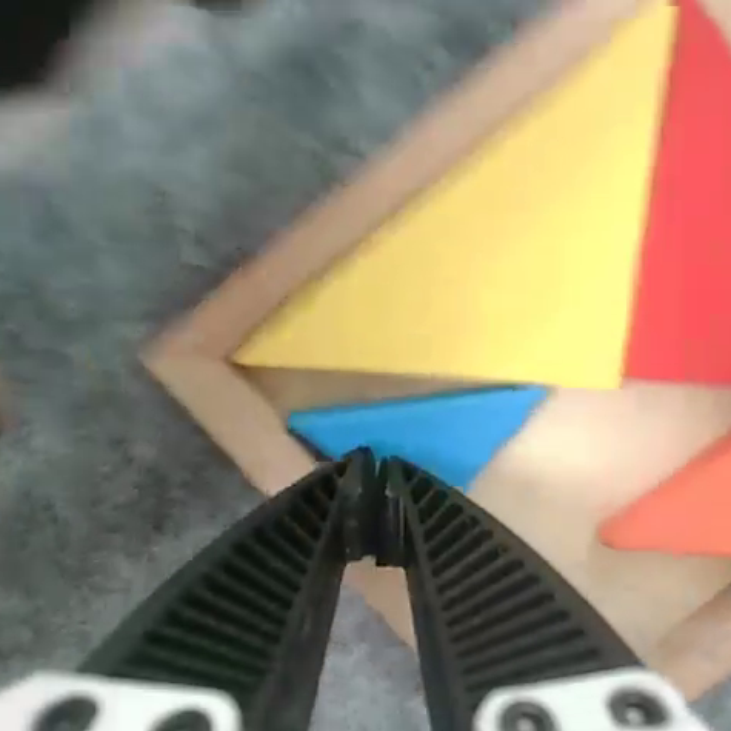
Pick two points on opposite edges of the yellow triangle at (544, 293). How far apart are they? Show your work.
Physical span ≈ 5.2 cm
Endpoints: (446, 174), (618, 384)
Span in the image = √((618 − 446)² + (384 − 174)²) = 271 px
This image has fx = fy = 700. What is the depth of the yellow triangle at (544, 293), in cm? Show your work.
Distance from the camera = focal length × physical span / span in the image = 700 × 5.2 / 271 = 13.4 cm
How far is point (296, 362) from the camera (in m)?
0.130
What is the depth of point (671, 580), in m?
0.148
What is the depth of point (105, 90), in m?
0.128
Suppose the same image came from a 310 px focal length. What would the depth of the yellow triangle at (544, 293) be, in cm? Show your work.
Distance from the camera = focal length × physical span / span in the image = 310 × 5.2 / 271 = 5.9 cm
